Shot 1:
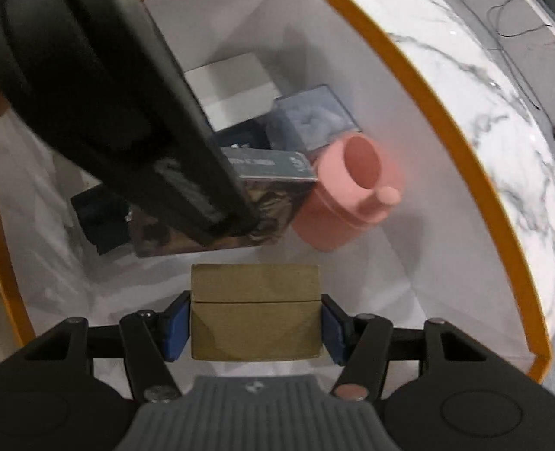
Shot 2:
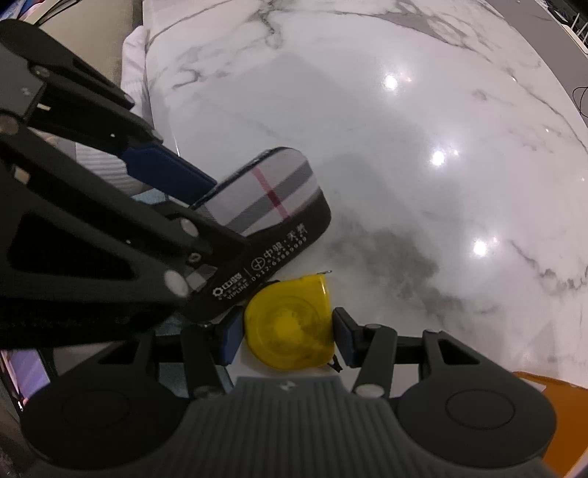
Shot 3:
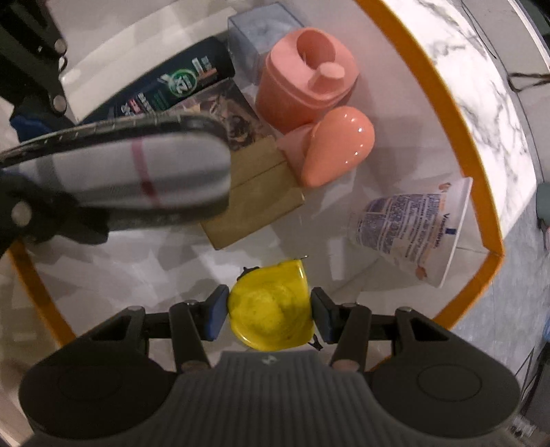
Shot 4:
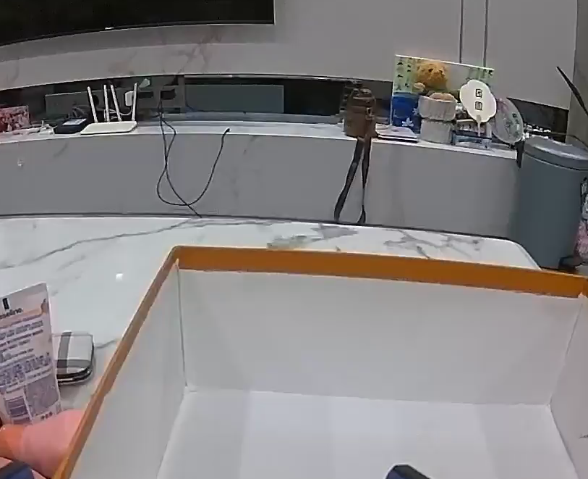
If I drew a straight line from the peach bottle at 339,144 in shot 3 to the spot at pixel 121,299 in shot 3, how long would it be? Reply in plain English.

The peach bottle at 339,144 in shot 3 and the spot at pixel 121,299 in shot 3 are 20 cm apart.

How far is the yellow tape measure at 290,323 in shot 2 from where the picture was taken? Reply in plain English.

The camera depth at the yellow tape measure at 290,323 in shot 2 is 13 cm.

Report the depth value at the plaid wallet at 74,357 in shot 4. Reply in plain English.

Looking through the camera, the plaid wallet at 74,357 in shot 4 is about 40 cm away.

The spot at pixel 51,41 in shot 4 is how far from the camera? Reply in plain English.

In camera coordinates, the spot at pixel 51,41 in shot 4 has a depth of 197 cm.

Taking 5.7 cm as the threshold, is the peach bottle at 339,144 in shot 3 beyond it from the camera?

yes

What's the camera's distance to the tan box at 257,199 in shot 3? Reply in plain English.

The tan box at 257,199 in shot 3 lies at roughly 14 cm from the camera.

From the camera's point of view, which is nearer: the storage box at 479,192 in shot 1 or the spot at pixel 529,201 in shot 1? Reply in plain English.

In the depth comparison of the storage box at 479,192 in shot 1 and the spot at pixel 529,201 in shot 1, the closer one is the storage box at 479,192 in shot 1.

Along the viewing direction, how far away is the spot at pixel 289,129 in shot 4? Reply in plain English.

The range from the camera to the spot at pixel 289,129 in shot 4 is 196 cm.

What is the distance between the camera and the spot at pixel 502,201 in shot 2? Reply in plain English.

The spot at pixel 502,201 in shot 2 lies at roughly 18 cm from the camera.

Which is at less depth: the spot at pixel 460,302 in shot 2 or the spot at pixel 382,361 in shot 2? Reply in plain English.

Looking at the spot at pixel 460,302 in shot 2 and the spot at pixel 382,361 in shot 2, the camera sits closer to the spot at pixel 382,361 in shot 2.

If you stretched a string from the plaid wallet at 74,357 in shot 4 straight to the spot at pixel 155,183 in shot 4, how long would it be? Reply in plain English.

The 3D distance between the plaid wallet at 74,357 in shot 4 and the spot at pixel 155,183 in shot 4 comes to 160 cm.

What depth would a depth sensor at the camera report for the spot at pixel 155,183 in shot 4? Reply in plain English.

The spot at pixel 155,183 in shot 4 lies at roughly 193 cm from the camera.

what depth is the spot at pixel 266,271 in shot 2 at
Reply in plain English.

Relative to the camera, the spot at pixel 266,271 in shot 2 sits at a depth of 15 cm.

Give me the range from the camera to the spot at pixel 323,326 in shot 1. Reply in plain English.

Seen from the camera, the spot at pixel 323,326 in shot 1 lies at a depth of 13 cm.

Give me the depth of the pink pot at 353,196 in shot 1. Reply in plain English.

Looking through the camera, the pink pot at 353,196 in shot 1 is about 17 cm away.

